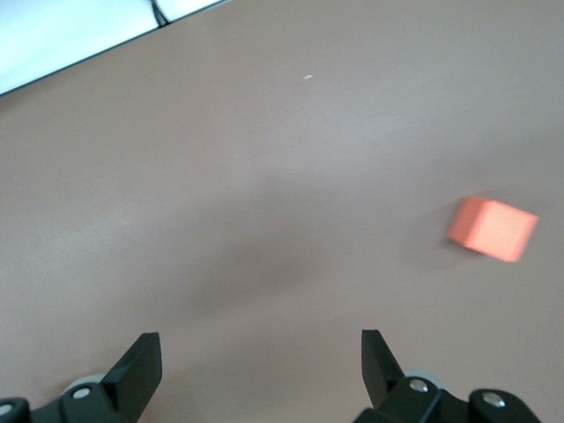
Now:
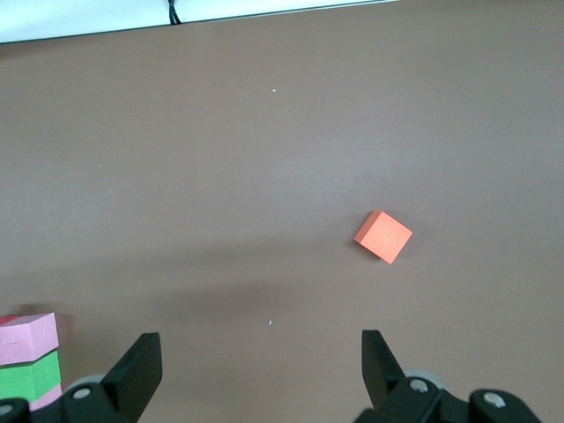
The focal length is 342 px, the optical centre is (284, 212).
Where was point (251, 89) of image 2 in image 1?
[279, 83]
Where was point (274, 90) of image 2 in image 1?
[308, 77]
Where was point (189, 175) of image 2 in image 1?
[232, 208]
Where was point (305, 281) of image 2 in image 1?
[400, 298]
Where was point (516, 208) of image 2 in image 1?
out of view
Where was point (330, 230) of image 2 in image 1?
[418, 232]
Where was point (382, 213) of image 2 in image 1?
[487, 199]
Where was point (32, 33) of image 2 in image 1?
[1, 86]
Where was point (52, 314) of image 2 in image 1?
hidden
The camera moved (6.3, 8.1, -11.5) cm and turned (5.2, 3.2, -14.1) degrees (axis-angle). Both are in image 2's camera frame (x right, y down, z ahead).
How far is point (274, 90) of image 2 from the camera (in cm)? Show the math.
Same point in image 1: (308, 77)
Lens distortion: small
With the camera's turn undone = (308, 77) rotated by (-5.2, -3.2, 14.1) degrees = (316, 119)
Parallax in x = 316 - 274 = 42 px
Pixels from centre = 316 - 284 = 32 px
Depth = (focal length * move right - pixels from centre * move ahead) / parallax = (342 * 6.3 - 32 * (-11.5)) / 42 = (2154.6 - (-368)) / 42 = 2522.6 / 42 = 60.1 cm
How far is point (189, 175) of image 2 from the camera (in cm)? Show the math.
Same point in image 1: (232, 208)
Lens distortion: small
With the camera's turn undone = (232, 208) rotated by (-5.2, -3.2, 14.1) degrees = (211, 224)
Parallax in y = 224 - 175 = 49 px
Pixels from centre = 224 - 212 = 12 px
Depth = (focal length * move down - pixels from centre * move ahead) / parallax = (342 * 8.1 - 12 * (-11.5)) / 49 = (2770.2 - (-138)) / 49 = 2908.2 / 49 = 59.4 cm
